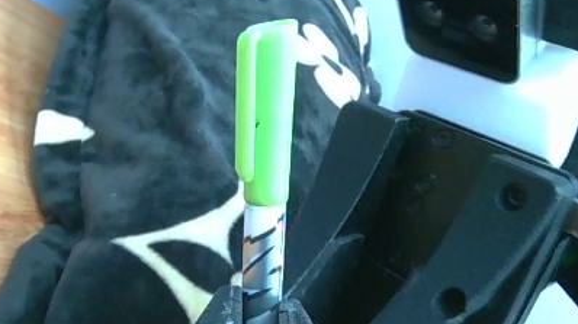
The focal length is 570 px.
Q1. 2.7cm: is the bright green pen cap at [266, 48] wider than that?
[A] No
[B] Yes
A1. A

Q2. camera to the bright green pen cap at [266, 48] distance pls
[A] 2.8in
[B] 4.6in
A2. B

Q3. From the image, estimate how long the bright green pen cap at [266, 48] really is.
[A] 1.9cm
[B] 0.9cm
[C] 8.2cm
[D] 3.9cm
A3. D

